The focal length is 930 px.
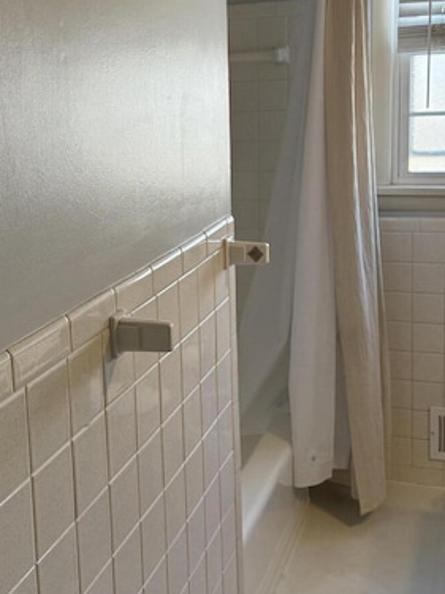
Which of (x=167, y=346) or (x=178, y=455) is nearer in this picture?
(x=167, y=346)

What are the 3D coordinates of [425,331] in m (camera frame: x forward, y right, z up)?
(3.24, 0.69, -0.12)

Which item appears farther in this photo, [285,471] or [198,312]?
[285,471]

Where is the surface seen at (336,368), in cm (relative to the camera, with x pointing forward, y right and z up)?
(304, 36, -23)

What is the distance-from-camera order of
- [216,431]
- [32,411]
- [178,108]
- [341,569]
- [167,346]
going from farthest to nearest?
[341,569], [216,431], [178,108], [167,346], [32,411]

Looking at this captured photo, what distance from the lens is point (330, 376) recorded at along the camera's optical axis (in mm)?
2985

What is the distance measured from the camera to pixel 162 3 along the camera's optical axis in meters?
1.47

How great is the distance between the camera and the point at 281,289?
307cm

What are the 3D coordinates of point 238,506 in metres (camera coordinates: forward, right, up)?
(2.04, 0.03, -0.45)

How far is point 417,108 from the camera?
321 cm

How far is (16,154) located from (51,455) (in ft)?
1.24

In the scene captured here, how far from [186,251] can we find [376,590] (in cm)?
154

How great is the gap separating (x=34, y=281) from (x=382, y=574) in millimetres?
2043

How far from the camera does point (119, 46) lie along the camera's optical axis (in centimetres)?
131

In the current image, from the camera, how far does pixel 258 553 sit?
103 inches

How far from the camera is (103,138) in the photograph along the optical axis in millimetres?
1271

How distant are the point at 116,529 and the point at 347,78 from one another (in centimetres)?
186

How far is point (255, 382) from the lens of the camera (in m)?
3.09

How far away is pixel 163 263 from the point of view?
1.52 metres

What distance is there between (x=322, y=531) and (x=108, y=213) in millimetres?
2037

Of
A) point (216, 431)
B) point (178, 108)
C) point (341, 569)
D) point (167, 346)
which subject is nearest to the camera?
point (167, 346)

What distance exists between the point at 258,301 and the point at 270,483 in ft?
2.10

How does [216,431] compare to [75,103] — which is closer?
[75,103]
